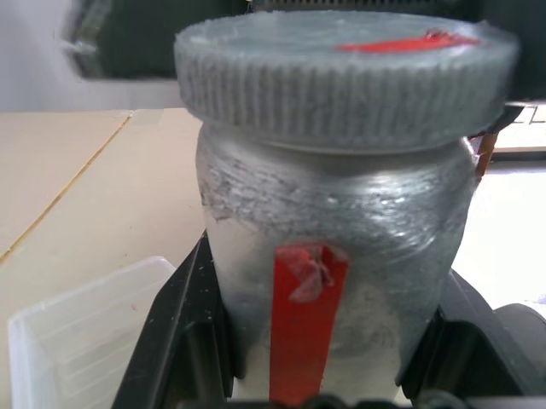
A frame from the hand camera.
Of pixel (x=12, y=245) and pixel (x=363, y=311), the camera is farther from pixel (x=12, y=245).
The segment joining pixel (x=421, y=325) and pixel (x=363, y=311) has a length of 14mm.
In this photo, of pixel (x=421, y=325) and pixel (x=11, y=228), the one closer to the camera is pixel (x=421, y=325).
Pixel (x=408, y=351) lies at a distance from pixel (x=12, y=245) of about 381mm.
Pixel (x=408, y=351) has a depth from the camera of 63mm.
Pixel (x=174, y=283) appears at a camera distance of 67mm.
